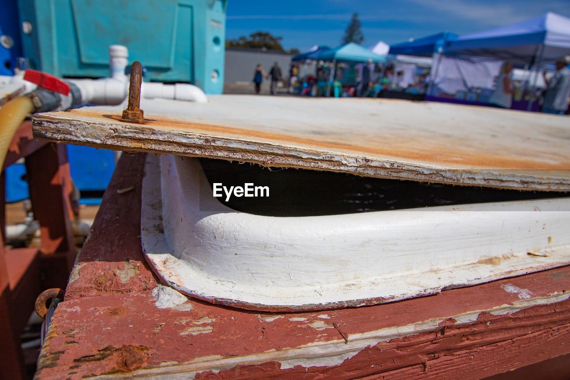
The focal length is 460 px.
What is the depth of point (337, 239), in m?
0.922
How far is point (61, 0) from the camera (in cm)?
171.9
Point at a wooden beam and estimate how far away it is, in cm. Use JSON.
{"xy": [52, 199], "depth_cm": 142.0}
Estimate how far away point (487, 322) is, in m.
0.947
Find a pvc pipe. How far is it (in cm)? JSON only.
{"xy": [173, 91], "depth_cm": 136.2}
